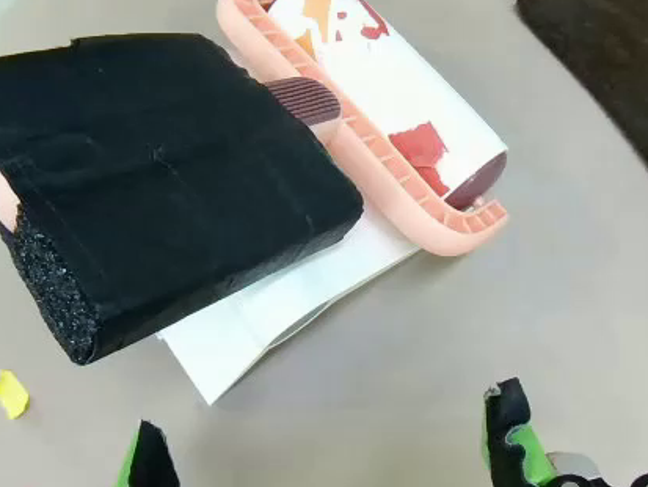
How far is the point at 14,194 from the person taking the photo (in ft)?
0.326

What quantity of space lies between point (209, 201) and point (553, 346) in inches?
6.76

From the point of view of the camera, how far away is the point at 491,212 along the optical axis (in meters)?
0.196

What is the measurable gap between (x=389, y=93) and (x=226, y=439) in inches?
6.22

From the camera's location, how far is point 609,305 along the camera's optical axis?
0.230m

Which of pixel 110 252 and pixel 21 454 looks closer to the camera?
pixel 110 252

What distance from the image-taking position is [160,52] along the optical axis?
14.4 centimetres

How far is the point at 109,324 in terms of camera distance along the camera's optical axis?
98 mm

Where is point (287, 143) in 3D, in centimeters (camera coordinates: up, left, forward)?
(2.7, 0.9, 15.1)

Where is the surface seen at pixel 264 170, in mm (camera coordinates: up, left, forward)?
(18, 15, 140)

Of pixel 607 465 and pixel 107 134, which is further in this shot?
pixel 607 465

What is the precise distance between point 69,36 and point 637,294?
31.1cm

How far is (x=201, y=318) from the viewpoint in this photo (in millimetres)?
212

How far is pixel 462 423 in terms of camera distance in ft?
0.750

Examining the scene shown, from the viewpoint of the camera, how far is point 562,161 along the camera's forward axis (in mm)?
241

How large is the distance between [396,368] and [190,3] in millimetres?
204

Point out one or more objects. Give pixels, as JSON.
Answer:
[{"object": "white paper sheet", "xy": [269, 321]}]

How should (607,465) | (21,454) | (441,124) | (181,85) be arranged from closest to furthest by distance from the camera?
(181,85) → (441,124) → (607,465) → (21,454)
